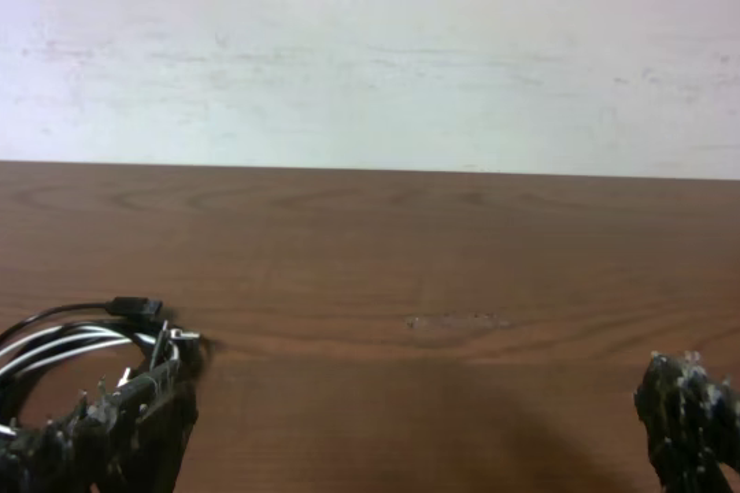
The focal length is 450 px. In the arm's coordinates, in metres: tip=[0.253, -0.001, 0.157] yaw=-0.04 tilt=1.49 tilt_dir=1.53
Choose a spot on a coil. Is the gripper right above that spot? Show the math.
Coil: at (56, 348)
Where the gripper would land: below the picture
Gap right in the picture ≈ -0.247 m
Gap up in the picture ≈ 0.166 m
Picture right, in the arm's axes = (cos(yaw), sin(yaw)) = (cos(-0.04), sin(-0.04)) = (0.999, -0.040)
Picture up, in the arm's axes = (-sin(yaw), cos(yaw)) = (0.040, 0.999)
Move = gap right × picture right + gap up × picture up = -0.247 × (0.999, -0.040) + 0.166 × (0.040, 0.999) = (-0.240, 0.176) m
Goal = tip + move = (0.253, -0.001) + (-0.240, 0.176) = (0.013, 0.175) m
Distance to move = √((-0.240)² + 0.176²) = 0.298 m
Lined up (within 0.02 m)? 0.298 ≥ 0.02, so no
